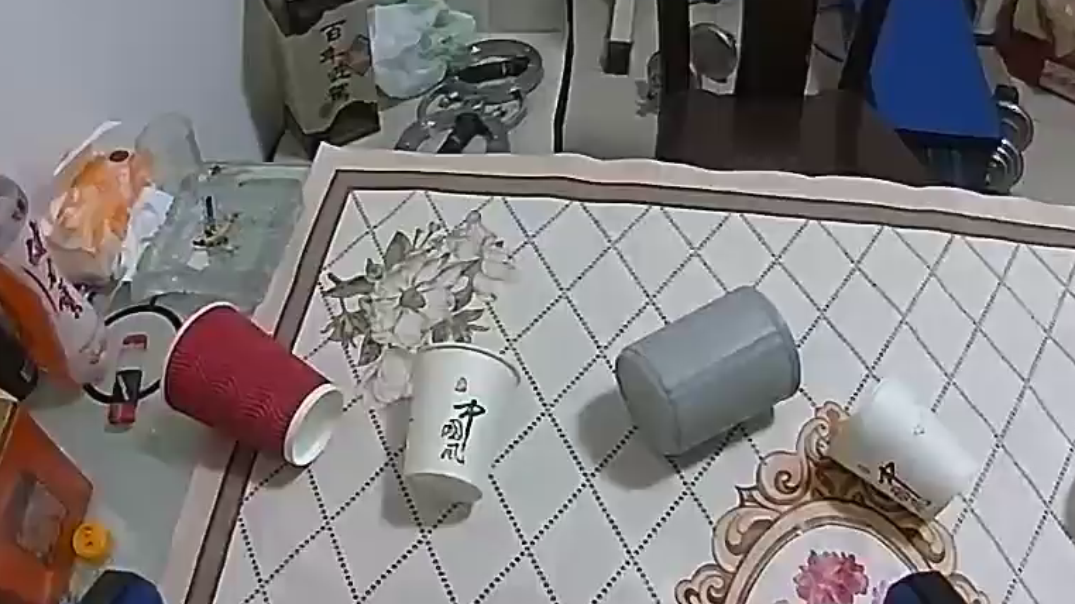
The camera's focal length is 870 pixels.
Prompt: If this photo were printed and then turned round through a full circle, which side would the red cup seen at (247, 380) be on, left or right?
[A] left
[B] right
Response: A

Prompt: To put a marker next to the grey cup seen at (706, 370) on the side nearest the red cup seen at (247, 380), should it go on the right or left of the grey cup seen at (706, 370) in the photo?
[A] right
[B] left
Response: B

